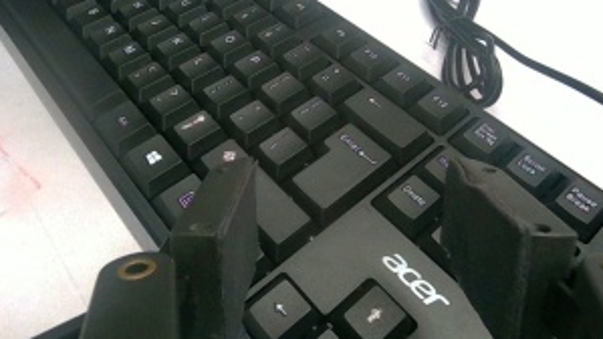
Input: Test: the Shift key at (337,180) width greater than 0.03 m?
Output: No.
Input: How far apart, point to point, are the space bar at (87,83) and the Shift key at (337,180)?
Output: 0.115 m.
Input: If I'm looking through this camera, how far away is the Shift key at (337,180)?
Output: 0.150 m.
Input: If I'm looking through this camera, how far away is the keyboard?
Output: 0.184 m.
